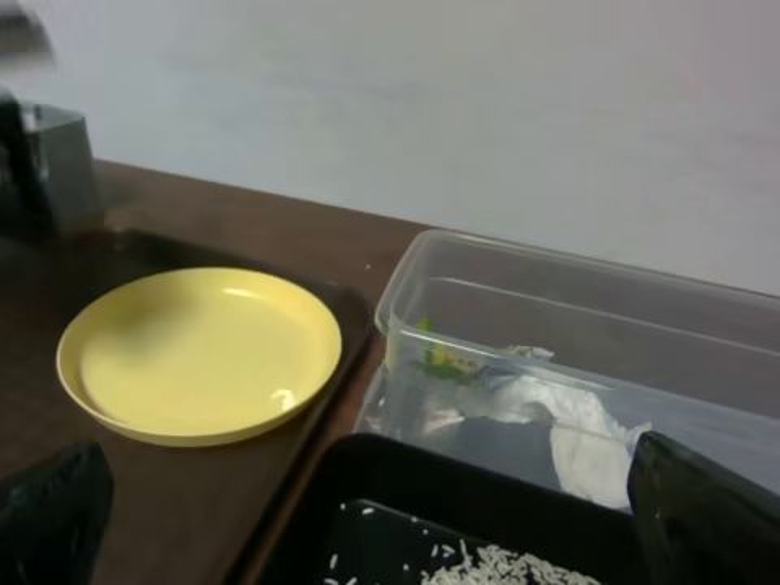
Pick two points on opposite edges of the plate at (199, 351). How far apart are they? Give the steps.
Actual size ≈ 18.3 cm
Edge pixels: (57, 357), (338, 357)
Size in the image = 338 - 57 = 281 px
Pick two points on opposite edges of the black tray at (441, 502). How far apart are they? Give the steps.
Actual size ≈ 15.0 cm
Edge pixels: (294, 510), (615, 510)
Size in the image = 615 - 294 = 321 px
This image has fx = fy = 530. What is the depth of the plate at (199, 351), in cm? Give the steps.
Distance = focal length × actual size / size in the image = 530 × 18.3 / 281 = 34.5 cm
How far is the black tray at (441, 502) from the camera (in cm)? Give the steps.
Distance = focal length × actual size / size in the image = 530 × 15.0 / 321 = 24.8 cm
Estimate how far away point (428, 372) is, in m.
0.272
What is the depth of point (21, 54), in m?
0.306
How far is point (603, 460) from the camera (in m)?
0.287
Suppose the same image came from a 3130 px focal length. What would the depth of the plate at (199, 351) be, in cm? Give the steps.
Distance = focal length × actual size / size in the image = 3130 × 18.3 / 281 = 203.8 cm
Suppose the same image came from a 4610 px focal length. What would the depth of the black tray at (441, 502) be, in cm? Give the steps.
Distance = focal length × actual size / size in the image = 4610 × 15.0 / 321 = 215.4 cm
